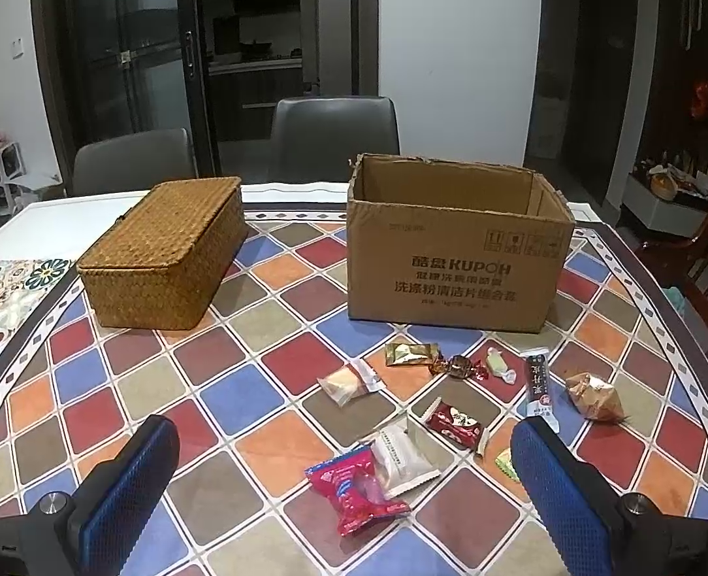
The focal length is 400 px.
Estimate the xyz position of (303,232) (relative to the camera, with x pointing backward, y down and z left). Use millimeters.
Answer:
(-643, -90, 81)

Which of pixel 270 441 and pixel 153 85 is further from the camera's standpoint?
pixel 153 85

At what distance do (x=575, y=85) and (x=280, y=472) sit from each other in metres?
3.811

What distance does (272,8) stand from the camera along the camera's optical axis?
2971mm

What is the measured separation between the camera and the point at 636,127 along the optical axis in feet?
6.556

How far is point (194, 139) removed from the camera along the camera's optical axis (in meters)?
1.593

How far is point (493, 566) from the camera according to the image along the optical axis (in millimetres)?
239

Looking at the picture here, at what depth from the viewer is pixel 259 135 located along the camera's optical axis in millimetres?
3364

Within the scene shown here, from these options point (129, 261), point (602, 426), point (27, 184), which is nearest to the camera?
point (602, 426)

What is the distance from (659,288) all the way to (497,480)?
0.465m

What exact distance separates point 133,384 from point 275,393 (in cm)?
16.4

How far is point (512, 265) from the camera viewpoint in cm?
39.0

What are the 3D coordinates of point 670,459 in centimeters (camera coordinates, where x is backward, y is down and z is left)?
(-29.0, 17.2, -32.9)

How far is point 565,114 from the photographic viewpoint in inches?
120.40

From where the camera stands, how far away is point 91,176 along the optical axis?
87.7cm

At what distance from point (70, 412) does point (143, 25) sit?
1.706 meters

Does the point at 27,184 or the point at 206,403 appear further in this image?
the point at 27,184

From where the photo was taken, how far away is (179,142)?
0.886 m

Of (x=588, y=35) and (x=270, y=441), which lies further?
(x=588, y=35)

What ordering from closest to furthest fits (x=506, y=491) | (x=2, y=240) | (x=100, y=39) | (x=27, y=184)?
1. (x=506, y=491)
2. (x=2, y=240)
3. (x=100, y=39)
4. (x=27, y=184)

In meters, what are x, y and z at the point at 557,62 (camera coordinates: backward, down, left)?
(-2.852, -2.031, -1.822)

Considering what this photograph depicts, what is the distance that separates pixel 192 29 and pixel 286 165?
826mm

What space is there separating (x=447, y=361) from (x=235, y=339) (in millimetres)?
236
